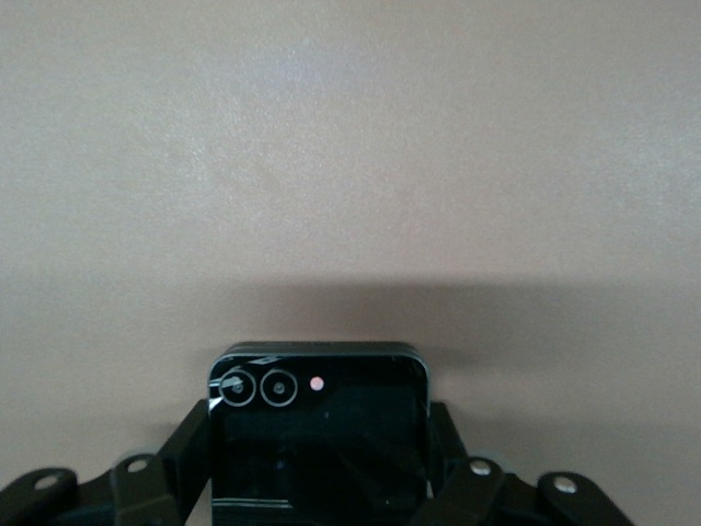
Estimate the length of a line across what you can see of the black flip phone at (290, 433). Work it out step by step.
True span ≈ 6.9 cm
Opposite edges: (212, 434), (427, 432)
Span in pixels = sqrt((427 - 212)^2 + (434 - 432)^2) = 215 px
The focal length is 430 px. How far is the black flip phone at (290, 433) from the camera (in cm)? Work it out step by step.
Depth = focal length * true span / span in pixels = 430 * 6.9 / 215 = 13.8 cm
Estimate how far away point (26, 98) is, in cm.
14.5
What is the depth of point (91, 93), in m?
0.144
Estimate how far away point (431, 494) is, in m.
0.139
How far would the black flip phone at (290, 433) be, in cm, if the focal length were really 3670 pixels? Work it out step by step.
Depth = focal length * true span / span in pixels = 3670 * 6.9 / 215 = 117.8 cm
